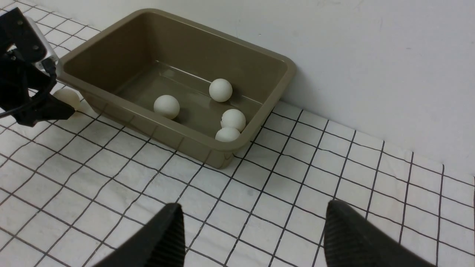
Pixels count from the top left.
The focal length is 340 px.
How wide must the gripper open to fit around the table tennis ball located at x=220, y=86 (cm)? Roughly is fine. Number only.
4
